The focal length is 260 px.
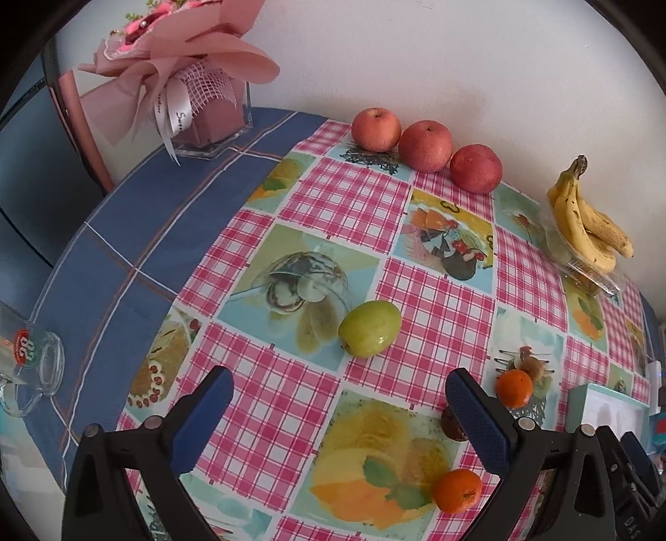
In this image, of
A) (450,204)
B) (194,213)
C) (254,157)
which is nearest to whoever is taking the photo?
(194,213)

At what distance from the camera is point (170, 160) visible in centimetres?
31.0

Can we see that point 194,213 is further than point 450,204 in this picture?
No

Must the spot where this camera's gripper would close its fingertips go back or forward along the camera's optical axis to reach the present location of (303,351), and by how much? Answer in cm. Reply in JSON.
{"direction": "forward", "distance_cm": 6.8}

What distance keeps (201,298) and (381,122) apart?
307 millimetres

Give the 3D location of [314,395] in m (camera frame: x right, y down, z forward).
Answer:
(-0.017, 0.078, 0.184)

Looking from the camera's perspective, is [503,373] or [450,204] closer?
[503,373]

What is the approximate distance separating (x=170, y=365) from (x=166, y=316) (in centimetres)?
4.8

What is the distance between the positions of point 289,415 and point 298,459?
1.41 inches

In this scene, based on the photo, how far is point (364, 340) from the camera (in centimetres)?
17.5

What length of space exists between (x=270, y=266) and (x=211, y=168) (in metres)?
0.197

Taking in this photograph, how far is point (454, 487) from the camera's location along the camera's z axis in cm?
13.1

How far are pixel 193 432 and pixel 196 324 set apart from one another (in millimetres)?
154

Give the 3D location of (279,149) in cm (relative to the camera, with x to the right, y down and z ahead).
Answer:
(-8.2, -20.5, 31.8)

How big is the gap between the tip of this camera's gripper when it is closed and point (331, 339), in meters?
0.074

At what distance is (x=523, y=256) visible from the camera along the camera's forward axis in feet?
0.851

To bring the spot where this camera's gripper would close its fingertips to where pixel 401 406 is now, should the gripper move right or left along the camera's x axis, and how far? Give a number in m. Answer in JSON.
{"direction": "right", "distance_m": 0.051}

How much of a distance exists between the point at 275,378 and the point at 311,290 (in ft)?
0.266

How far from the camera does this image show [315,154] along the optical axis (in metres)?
0.308

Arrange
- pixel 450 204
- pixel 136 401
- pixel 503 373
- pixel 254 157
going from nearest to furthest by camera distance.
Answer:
1. pixel 136 401
2. pixel 503 373
3. pixel 450 204
4. pixel 254 157

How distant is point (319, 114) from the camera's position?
377mm

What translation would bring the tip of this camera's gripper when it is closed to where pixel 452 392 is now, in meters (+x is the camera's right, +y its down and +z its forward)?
(0.050, 0.009, -0.033)

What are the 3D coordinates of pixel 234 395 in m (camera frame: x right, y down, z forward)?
(-0.080, 0.080, 0.178)

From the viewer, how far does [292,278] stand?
0.744ft

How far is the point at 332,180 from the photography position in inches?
11.17

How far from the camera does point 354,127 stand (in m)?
0.304

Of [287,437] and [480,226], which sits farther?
[480,226]
